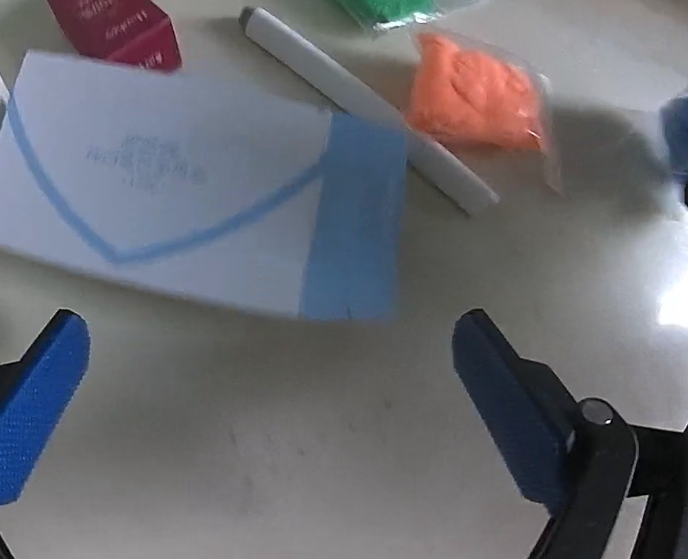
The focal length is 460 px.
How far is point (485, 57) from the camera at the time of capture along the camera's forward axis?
0.491ft

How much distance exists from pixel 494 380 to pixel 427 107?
9.6 centimetres

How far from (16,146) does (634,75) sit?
0.27m

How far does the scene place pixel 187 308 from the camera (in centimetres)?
13.6

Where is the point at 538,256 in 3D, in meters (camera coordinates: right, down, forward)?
(0.071, -0.006, 0.156)

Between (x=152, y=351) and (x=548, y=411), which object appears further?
(x=152, y=351)

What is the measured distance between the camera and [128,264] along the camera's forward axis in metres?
0.10

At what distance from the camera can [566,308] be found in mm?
153

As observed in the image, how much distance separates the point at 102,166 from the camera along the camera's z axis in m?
0.10

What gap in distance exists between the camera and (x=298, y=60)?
0.16 metres

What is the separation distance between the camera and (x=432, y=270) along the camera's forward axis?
15.0cm

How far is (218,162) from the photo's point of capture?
0.11 meters

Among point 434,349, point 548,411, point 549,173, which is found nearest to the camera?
point 548,411

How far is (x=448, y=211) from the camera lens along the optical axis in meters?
0.15

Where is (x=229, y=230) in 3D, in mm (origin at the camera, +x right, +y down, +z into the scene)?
(-28, -12, 110)

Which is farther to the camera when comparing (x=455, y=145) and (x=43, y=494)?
(x=455, y=145)

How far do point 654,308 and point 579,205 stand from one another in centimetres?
5.6

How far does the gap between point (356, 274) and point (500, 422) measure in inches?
2.02

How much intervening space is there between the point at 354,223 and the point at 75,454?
0.367 ft

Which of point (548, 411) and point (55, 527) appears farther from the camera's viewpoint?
point (55, 527)

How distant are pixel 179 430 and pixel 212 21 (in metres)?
0.16

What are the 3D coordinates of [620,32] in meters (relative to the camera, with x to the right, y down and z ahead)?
(0.163, -0.125, 0.195)

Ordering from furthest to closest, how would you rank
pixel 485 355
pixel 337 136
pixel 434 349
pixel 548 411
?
pixel 434 349 > pixel 337 136 > pixel 485 355 > pixel 548 411
